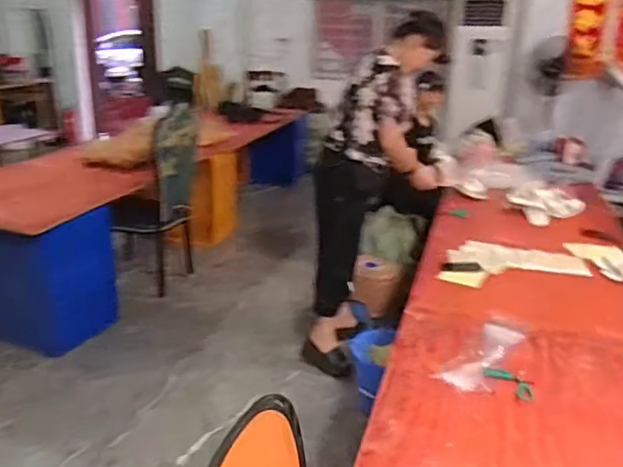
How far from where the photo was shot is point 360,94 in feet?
7.541

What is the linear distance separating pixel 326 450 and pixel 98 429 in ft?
2.856

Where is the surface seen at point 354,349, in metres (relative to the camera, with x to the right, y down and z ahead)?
(0.173, 0.464, 2.320)

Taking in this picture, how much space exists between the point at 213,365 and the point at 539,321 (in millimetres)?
1304

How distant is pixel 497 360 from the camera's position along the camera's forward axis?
68.18 inches

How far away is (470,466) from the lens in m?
1.333

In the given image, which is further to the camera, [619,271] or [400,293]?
[400,293]

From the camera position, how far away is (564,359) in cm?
175.1

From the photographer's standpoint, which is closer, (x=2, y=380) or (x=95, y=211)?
(x=2, y=380)

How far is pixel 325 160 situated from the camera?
2.402m

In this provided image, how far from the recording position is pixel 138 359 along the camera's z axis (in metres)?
2.311

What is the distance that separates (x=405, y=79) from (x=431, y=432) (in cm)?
141.1

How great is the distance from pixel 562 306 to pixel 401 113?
0.947 meters

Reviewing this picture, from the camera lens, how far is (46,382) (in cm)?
218.8

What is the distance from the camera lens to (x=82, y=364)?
7.424 feet

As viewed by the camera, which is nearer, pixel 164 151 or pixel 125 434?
pixel 125 434

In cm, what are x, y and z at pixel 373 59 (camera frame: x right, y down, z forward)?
(24.6, -69.5, 231.5)

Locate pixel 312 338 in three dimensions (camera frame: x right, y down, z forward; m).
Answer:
(0.003, 0.463, 2.549)

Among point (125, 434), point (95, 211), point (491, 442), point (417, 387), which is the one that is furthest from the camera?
point (95, 211)

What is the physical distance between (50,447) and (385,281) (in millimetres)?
1630

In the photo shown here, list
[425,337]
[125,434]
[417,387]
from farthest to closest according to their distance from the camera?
1. [125,434]
2. [425,337]
3. [417,387]

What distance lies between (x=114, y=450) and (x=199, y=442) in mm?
306

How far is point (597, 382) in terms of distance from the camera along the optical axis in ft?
5.411
